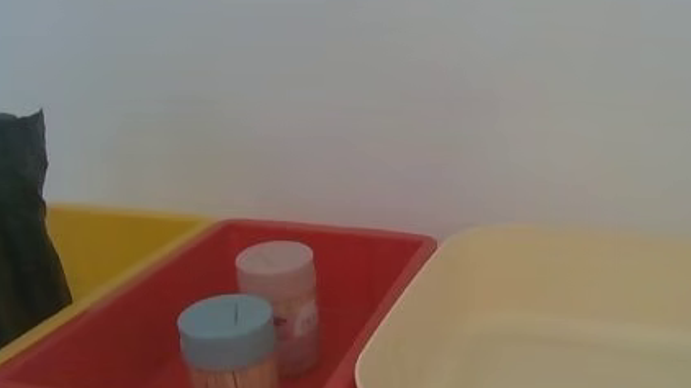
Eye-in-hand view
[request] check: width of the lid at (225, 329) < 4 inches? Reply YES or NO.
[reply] YES
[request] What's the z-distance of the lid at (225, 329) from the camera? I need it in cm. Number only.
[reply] 32.8
